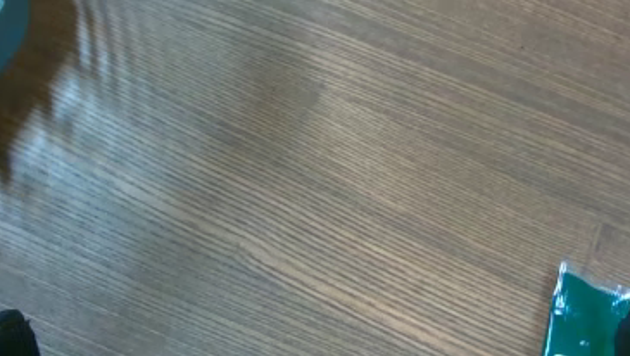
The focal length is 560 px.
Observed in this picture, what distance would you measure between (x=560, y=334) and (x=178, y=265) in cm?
18.9

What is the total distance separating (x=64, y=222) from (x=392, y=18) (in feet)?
0.662

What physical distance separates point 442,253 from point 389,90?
9.0 cm

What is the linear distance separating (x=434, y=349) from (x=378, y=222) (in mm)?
66

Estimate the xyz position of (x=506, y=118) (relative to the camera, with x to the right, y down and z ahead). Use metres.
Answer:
(0.105, -0.033, 0.303)

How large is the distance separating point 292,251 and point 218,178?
52 millimetres

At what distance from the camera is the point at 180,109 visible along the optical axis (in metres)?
0.290

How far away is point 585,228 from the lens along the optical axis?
0.292 m

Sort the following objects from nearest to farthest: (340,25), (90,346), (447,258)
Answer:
(90,346) < (447,258) < (340,25)

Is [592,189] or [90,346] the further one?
[592,189]

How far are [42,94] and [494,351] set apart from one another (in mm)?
260

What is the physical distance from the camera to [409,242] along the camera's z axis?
28.3cm

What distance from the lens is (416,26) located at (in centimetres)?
31.1

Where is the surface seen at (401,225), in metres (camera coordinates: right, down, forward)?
(0.044, 0.024, 0.285)

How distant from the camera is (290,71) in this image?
299 millimetres

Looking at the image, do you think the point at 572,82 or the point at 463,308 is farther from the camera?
the point at 572,82

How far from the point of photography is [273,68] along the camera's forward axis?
29.9cm

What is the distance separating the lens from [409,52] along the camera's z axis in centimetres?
30.7

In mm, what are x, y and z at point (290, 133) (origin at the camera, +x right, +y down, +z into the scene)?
(-12, -23, 291)

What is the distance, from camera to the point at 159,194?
0.916 ft

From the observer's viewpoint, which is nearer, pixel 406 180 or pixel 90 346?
pixel 90 346

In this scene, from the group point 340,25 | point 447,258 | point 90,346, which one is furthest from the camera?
point 340,25

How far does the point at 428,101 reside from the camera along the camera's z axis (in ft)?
0.990
